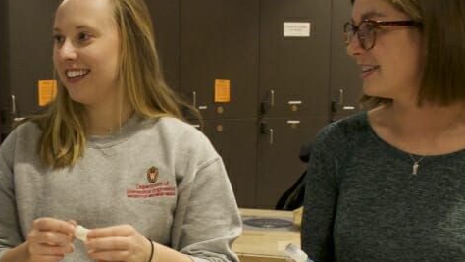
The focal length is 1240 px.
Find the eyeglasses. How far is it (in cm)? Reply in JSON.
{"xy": [371, 30], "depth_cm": 184.1}
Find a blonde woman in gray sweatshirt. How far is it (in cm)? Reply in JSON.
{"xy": [108, 199], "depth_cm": 200.8}
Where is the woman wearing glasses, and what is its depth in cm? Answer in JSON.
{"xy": [423, 199], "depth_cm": 183.9}
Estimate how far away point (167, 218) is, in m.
2.015
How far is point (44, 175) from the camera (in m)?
2.031
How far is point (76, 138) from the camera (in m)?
2.038
